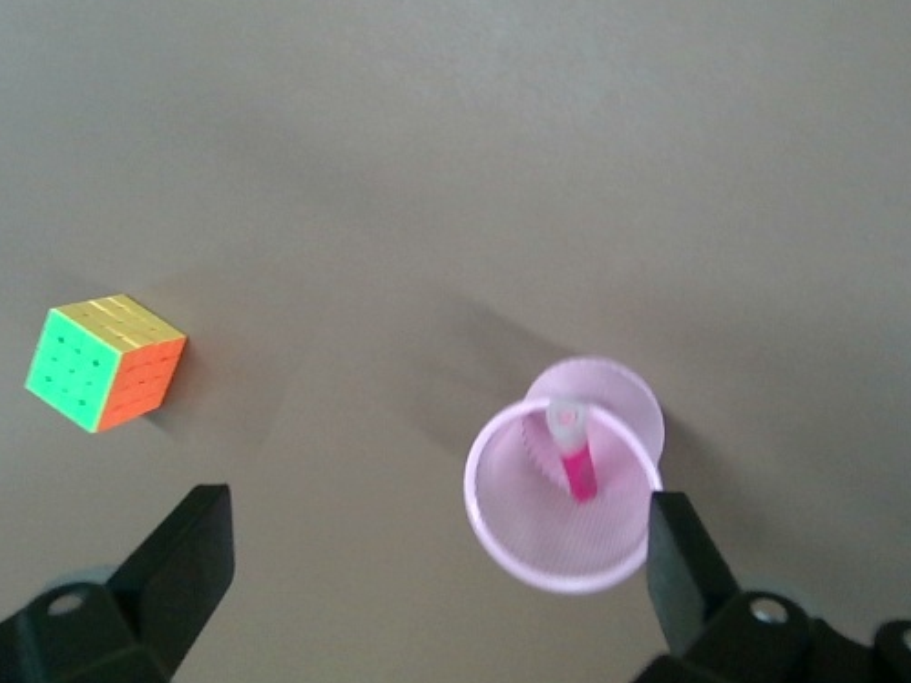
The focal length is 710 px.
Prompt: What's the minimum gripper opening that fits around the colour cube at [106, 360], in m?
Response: 0.087 m.

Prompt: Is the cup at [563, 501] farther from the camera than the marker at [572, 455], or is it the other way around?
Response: The cup.

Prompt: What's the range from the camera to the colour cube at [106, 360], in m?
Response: 0.431 m.

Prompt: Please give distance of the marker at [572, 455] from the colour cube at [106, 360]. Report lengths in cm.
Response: 29.3 cm.

